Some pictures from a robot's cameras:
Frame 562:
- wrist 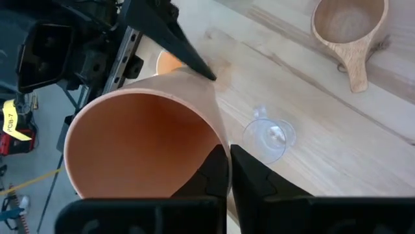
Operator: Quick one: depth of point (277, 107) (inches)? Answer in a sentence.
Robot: The estimated depth of point (277, 107) from the camera is 15.7 in.
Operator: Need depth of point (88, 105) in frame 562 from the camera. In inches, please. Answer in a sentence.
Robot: The range from the camera to point (88, 105) in frame 562 is 3.7 in.
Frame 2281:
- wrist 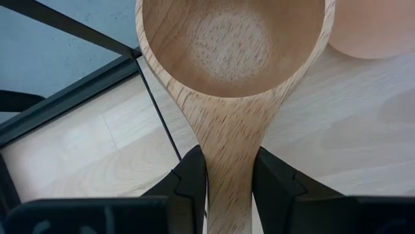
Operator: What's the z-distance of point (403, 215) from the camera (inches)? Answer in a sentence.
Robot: From where the picture was taken, point (403, 215) is about 1.4 in away.
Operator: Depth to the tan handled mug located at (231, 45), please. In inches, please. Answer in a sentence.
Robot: Measured from the camera, the tan handled mug located at (231, 45) is 4.9 in away.
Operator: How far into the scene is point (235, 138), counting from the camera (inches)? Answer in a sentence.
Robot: The depth at point (235, 138) is 3.3 in.
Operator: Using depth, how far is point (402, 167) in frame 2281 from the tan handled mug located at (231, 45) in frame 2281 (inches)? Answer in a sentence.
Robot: Measured point to point, point (402, 167) in frame 2281 and the tan handled mug located at (231, 45) in frame 2281 are 6.2 in apart.
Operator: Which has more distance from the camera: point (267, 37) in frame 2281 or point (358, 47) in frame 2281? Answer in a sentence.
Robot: Out of point (358, 47) in frame 2281 and point (267, 37) in frame 2281, the one further from the camera is point (358, 47) in frame 2281.
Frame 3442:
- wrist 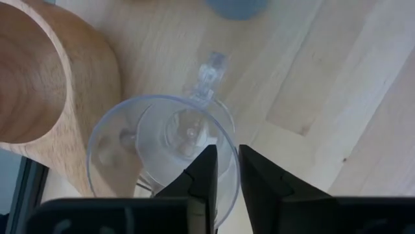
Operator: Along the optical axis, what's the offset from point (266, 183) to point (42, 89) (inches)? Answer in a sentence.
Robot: Relative to the camera, point (42, 89) is deeper than point (266, 183) by 4.0 in.
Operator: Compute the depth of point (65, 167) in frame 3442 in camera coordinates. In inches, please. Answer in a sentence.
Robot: Measured from the camera, point (65, 167) in frame 3442 is 4.7 in away.
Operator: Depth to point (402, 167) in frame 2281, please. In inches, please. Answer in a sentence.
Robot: Point (402, 167) in frame 2281 sits 6.1 in from the camera.
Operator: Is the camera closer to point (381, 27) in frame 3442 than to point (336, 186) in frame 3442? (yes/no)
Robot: yes
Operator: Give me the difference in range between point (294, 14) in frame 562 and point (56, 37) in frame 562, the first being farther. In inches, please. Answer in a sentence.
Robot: The depth of point (294, 14) in frame 562 minus the depth of point (56, 37) in frame 562 comes out to 9.0 in.
